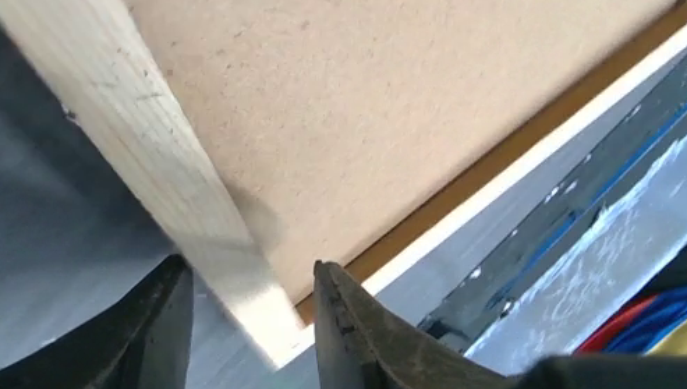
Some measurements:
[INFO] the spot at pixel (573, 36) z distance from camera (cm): 22
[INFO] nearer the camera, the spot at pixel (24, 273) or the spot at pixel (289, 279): spot at pixel (24, 273)
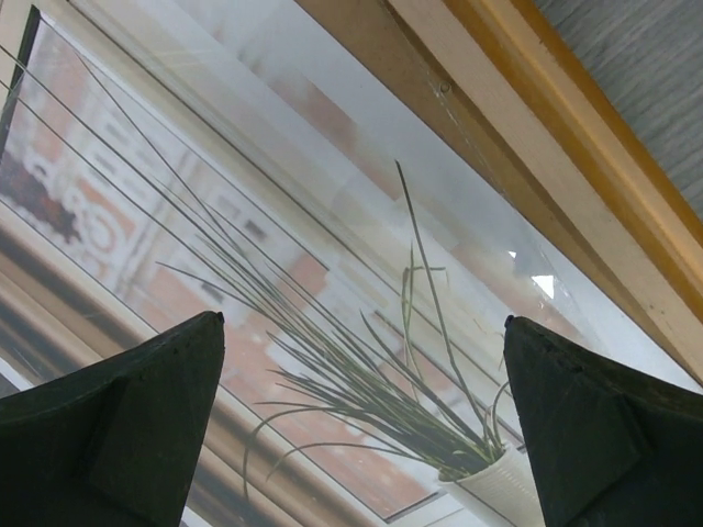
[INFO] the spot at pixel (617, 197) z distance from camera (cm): 15
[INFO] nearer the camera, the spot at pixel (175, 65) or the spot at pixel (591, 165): spot at pixel (591, 165)
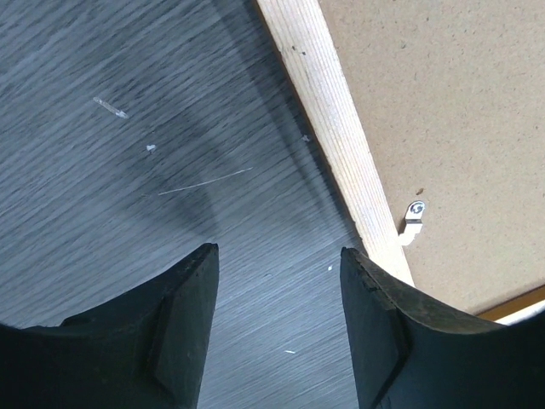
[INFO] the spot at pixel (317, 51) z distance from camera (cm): 11
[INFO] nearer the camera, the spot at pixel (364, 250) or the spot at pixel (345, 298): spot at pixel (345, 298)
